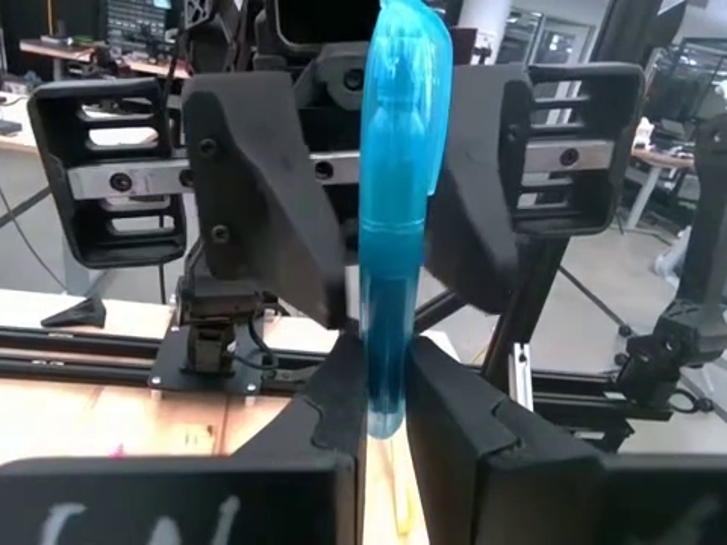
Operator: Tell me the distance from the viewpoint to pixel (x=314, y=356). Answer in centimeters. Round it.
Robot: About 65 cm.
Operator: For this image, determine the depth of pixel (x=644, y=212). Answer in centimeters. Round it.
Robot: About 513 cm.
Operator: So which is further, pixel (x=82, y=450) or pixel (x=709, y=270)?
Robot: Pixel (x=709, y=270).
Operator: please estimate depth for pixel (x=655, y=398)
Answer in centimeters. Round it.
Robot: About 70 cm.
